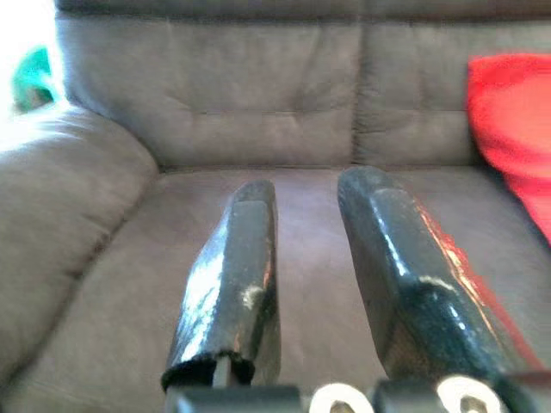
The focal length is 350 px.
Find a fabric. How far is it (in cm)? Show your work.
Pixel: (411, 120)
Edge pixels: (452, 23), (452, 164)
Size in pixels = 164 − 23 = 141 px
Real size ≈ 30.8 cm
Depth = focal length × real size ÷ size in pixels = 350 × 30.8 ÷ 141 = 76.5 cm
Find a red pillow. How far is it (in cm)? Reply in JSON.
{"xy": [519, 115], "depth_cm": 65.8}
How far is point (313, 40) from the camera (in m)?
0.741
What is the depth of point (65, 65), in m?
0.728
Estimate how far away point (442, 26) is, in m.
0.752
